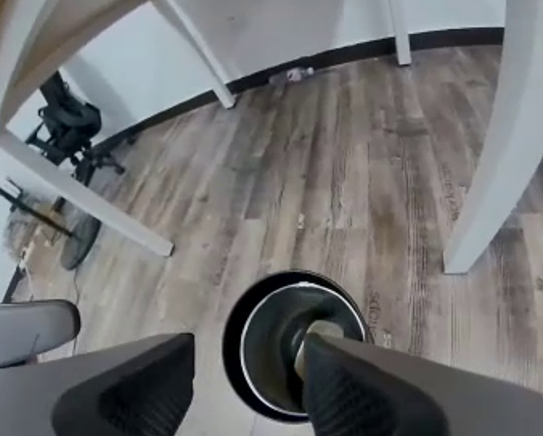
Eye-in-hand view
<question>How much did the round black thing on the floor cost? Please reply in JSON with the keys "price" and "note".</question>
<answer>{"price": null, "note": "The price can't be told from the photo."}</answer>
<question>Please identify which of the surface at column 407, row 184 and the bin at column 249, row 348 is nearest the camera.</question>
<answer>The bin at column 249, row 348.</answer>
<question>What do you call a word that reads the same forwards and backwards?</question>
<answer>It's called a palindrome.</answer>
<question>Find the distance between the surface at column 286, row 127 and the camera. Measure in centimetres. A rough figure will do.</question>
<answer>103 cm.</answer>
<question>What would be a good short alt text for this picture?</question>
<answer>Gripper over a round black bin</answer>
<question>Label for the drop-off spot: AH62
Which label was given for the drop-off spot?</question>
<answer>AH62</answer>
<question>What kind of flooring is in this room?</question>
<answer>Grey-brown wood-look planks</answer>
